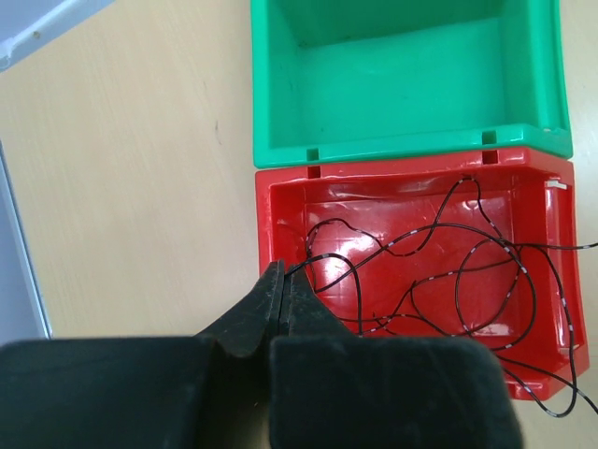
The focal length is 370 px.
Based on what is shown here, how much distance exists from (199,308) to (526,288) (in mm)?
238

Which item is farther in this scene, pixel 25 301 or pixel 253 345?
pixel 25 301

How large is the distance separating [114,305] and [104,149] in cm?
14.1

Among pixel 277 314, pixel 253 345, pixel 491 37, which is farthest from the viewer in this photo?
pixel 491 37

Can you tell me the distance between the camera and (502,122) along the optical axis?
248mm

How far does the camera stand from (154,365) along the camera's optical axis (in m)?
0.033

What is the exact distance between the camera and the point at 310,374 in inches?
1.28

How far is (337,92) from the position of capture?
27.7 centimetres

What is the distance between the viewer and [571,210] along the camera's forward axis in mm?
203

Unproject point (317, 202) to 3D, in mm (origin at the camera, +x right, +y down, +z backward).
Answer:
(12, -20, -273)

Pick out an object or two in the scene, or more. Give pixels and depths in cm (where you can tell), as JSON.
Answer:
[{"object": "cables", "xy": [402, 245]}, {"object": "red bin", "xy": [263, 215], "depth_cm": 20.6}]

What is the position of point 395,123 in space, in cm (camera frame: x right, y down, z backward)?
(6.9, -7.7, -26.6)

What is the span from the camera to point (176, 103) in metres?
0.314

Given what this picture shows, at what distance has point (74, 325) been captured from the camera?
0.332 meters

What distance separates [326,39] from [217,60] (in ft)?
0.321

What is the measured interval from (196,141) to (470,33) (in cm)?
22.3

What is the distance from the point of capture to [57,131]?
34.6 cm

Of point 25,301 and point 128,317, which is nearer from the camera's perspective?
point 128,317
